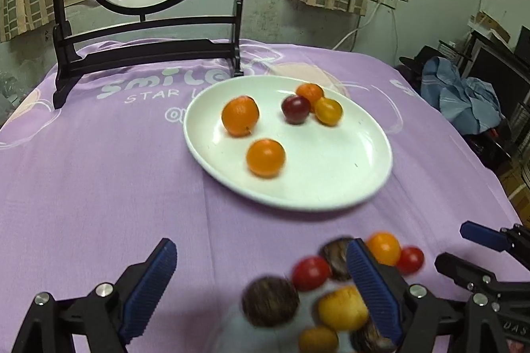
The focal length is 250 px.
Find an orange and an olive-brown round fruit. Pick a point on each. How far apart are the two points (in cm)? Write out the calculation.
Orange: at (239, 116), depth ≈ 26.9 cm
Olive-brown round fruit: at (270, 299), depth ≈ 15.6 cm
Offset across the image ≈ 15.6 cm
Depth offset = 26.9 - 15.6 = 11.3 cm
Distance = √(offset across the image² + depth offset²) = √(15.6² + 11.3²) = 19.3 cm
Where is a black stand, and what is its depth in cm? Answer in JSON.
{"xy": [71, 66], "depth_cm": 33.6}
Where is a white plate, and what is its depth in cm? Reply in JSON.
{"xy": [334, 166], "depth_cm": 27.9}
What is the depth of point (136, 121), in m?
0.294
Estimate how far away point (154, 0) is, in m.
0.302
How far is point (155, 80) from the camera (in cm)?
37.7
